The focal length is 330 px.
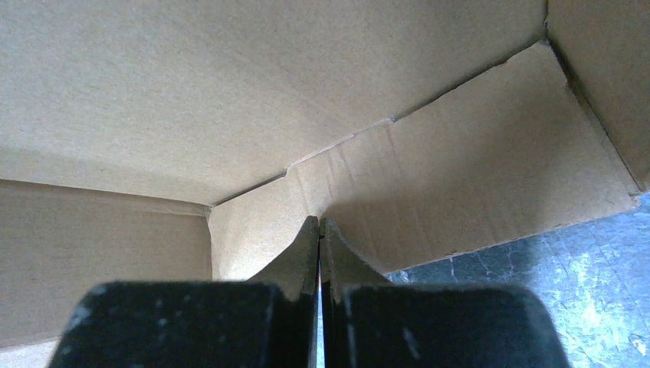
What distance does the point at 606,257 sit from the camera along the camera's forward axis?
10.4cm

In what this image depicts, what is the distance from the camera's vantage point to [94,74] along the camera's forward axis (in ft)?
0.253

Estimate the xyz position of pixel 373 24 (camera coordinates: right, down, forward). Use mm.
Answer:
(12, -40, 82)

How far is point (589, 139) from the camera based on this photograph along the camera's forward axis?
0.095 meters

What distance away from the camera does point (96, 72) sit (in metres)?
0.077

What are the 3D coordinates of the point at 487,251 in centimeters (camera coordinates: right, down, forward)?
(6.1, 2.4, 12.2)

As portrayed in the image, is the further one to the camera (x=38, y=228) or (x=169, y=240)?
(x=169, y=240)

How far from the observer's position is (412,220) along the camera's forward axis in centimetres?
12.5

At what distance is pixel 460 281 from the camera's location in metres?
0.126

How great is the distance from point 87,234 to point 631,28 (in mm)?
176

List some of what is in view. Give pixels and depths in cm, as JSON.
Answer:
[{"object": "inner cardboard wall", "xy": [230, 93], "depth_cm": 9.5}]

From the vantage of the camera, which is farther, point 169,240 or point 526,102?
point 169,240

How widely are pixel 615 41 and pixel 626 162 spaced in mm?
37

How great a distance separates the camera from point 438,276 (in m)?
0.129

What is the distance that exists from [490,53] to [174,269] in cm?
16.3

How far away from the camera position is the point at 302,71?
0.304 feet

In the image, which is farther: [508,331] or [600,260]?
[600,260]

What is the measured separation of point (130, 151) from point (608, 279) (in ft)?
0.530
